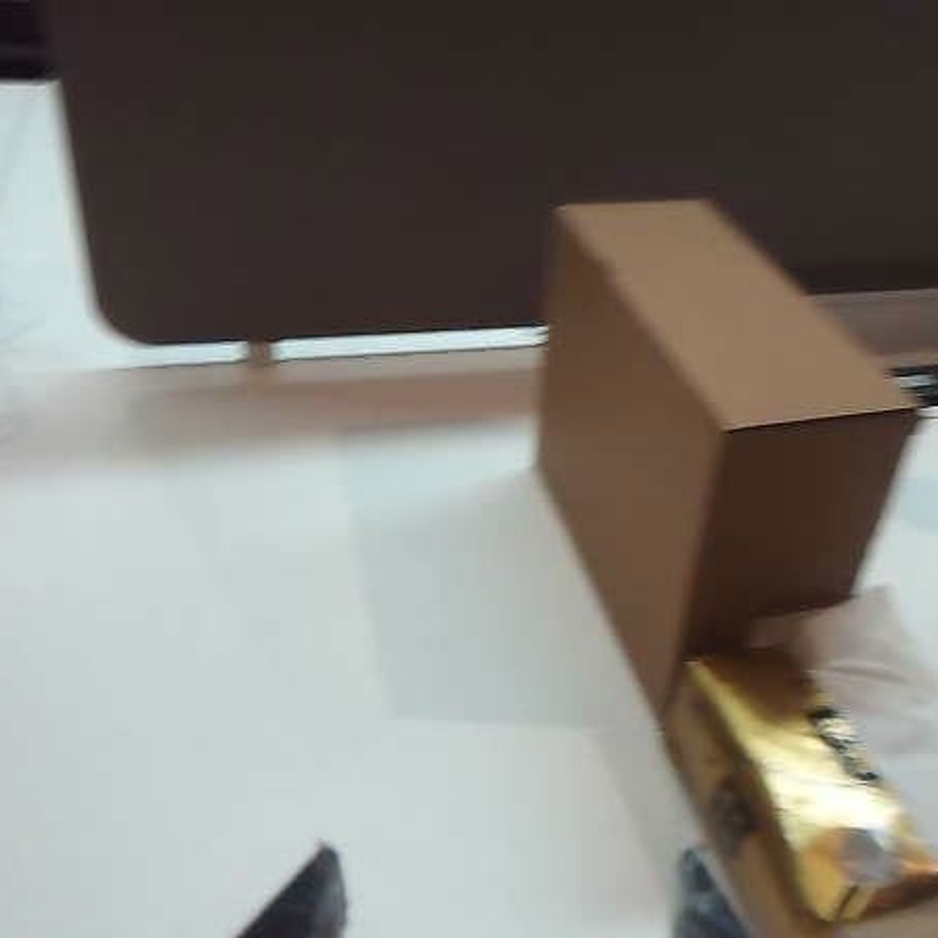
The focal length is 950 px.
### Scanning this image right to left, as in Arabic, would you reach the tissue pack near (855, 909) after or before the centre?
before

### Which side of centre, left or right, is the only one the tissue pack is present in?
right

